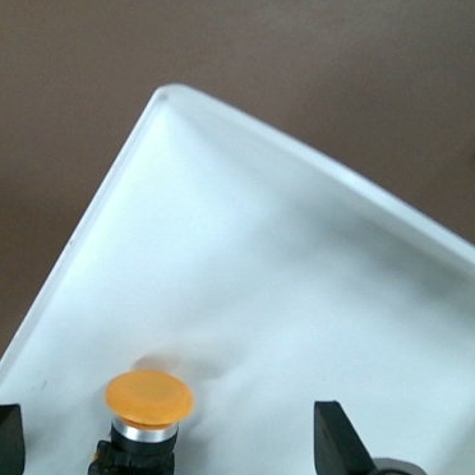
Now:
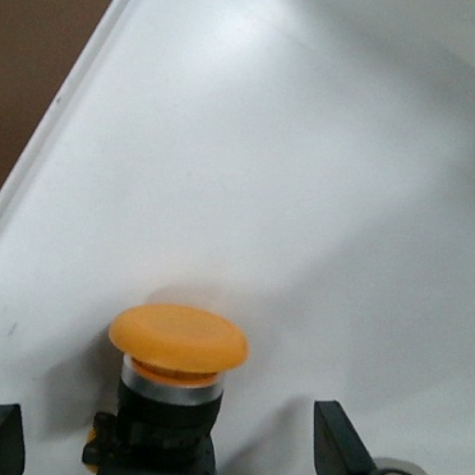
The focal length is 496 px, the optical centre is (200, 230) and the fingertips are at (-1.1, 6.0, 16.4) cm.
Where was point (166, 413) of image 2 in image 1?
[138, 447]
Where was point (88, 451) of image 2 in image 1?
[92, 467]
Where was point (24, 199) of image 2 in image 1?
[51, 301]
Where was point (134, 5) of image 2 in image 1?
[122, 176]
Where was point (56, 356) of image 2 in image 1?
[72, 403]
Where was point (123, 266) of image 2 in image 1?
[115, 344]
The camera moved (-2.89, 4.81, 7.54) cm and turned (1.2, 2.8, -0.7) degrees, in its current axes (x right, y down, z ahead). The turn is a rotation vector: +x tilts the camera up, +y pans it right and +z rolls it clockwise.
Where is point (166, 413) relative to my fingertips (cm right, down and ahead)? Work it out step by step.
Same point in image 1: (138, 447)
Lens distortion: small
With the camera's turn undone = (138, 447) rotated by (-1.2, -2.8, 0.7) degrees = (110, 460)
Disparity in x = 110 - 166 = -56 px
Pixels from centre = 110 - 200 = -90 px
Depth = (focal length × move right - pixels from centre × move ahead) / disparity = (496 × (-2.89) - (-90) × 7.54) / (-56) = (-1433.44 - (-678.6)) / (-56) = -754.84 / (-56) = 13.5 cm
Right of the camera = (x - centre x) × depth / focal length = (166 - 200) × 13.5 / 496 = -0.9 cm
Down from the camera = (y - centre y) × depth / focal length = (413 - 230) × 13.5 / 496 = 5.0 cm
Offset = (right, down, depth) - fingertips = (-0.9, 5.0, 13.5) - (-1.1, 6.0, 16.4) = (0.2, -1.0, -2.9) cm
Would the fingertips close on that exact spot? maybe
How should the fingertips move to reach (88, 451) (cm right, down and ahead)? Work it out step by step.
Same point in image 1: (92, 467)
Lens distortion: small, but the point shifts too little to triangulate reliably
Depth ≈ 14.4 cm
Right of the camera = (x - centre x) × depth / focal length = (88 - 200) × 14.4 / 496 = -3.3 cm
Down from the camera = (y - centre y) × depth / focal length = (451 - 230) × 14.4 / 496 = 6.4 cm
Offset = (right, down, depth) - fingertips = (-3.3, 6.4, 14.4) - (-1.1, 6.0, 16.4) = (-2.2, 0.4, -2.0) cm
Would the fingertips close on that exact spot? maybe
